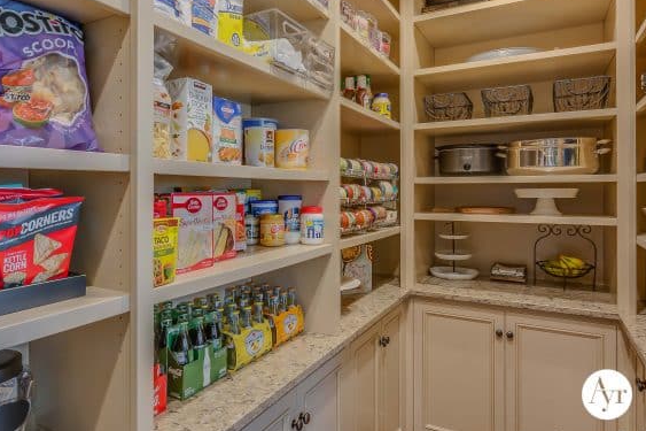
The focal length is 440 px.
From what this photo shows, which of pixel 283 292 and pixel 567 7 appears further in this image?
pixel 567 7

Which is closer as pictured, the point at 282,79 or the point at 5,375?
the point at 5,375

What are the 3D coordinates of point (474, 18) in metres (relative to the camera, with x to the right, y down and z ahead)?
(0.80, -1.05, 2.37)

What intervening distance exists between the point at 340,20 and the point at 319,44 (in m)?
0.23

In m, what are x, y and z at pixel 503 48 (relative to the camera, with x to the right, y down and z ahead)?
(1.02, -0.95, 2.56)

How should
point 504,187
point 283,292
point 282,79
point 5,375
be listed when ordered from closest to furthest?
point 5,375 < point 282,79 < point 283,292 < point 504,187

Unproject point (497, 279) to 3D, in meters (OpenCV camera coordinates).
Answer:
(0.97, 0.35, 2.61)

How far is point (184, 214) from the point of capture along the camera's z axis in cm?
114

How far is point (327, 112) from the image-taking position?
1.64 m

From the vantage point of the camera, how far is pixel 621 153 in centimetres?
208

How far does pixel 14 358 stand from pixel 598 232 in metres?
2.71

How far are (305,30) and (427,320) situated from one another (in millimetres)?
1658

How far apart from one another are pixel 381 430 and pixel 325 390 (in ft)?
2.50

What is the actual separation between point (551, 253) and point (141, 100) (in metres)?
2.48

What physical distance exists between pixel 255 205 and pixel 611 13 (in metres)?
1.99

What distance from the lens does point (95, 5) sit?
78 centimetres

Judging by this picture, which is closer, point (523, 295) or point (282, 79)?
point (282, 79)

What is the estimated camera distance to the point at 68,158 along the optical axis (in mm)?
736

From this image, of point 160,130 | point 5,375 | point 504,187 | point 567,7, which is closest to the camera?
point 5,375

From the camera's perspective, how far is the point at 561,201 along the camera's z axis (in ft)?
8.54

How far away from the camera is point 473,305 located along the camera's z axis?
2.35m

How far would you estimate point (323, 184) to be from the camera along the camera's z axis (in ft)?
5.55

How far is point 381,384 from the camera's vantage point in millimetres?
2150
